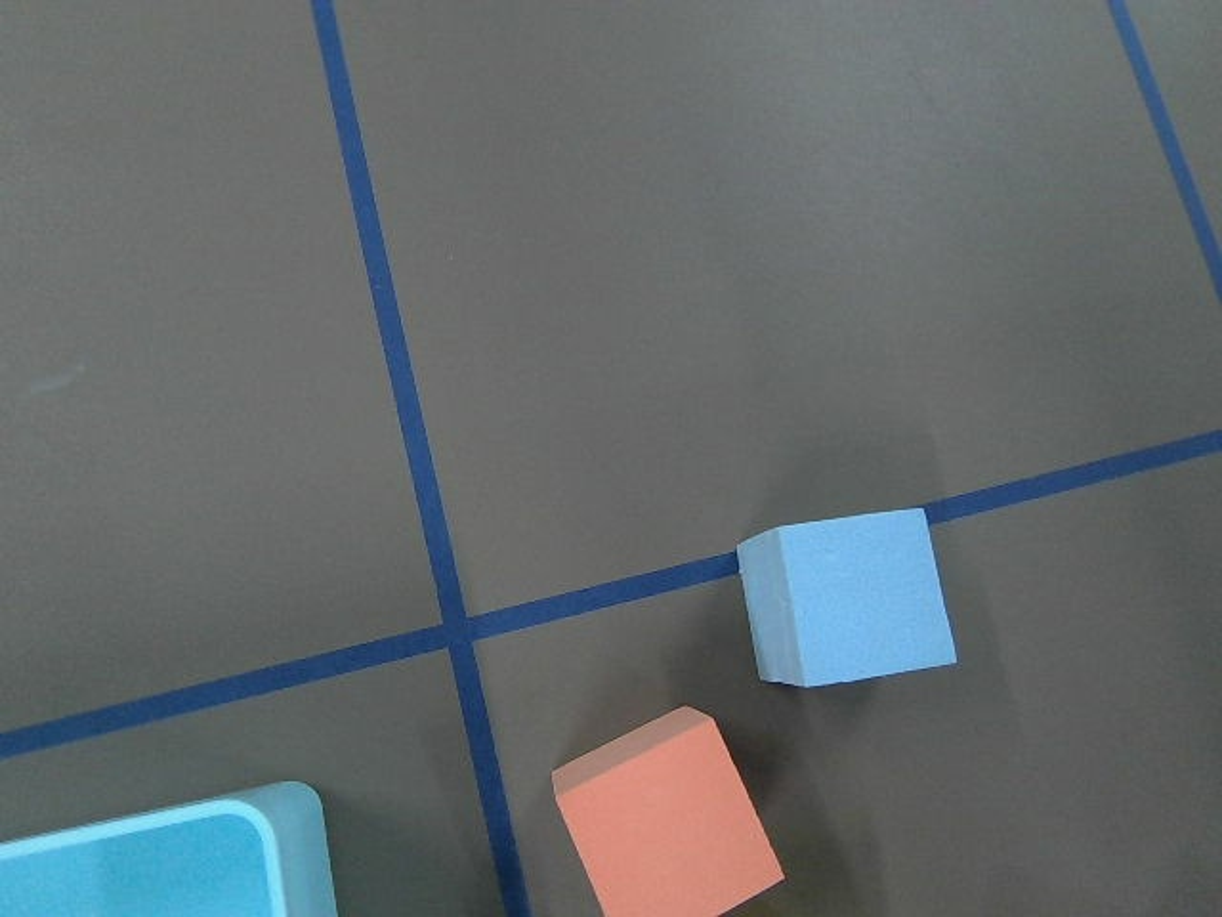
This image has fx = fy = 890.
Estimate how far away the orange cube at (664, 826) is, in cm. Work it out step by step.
True size ≈ 6.2 cm
Edge pixels: (584, 863), (746, 790)
Size in pixels = √((746 − 584)² + (863 − 790)²) = 178 px
Depth = focal length × true size ÷ size in pixels = 890 × 6.2 ÷ 178 = 31.0 cm
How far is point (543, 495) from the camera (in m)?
0.386
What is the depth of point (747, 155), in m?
0.425
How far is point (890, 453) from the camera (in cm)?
40.6
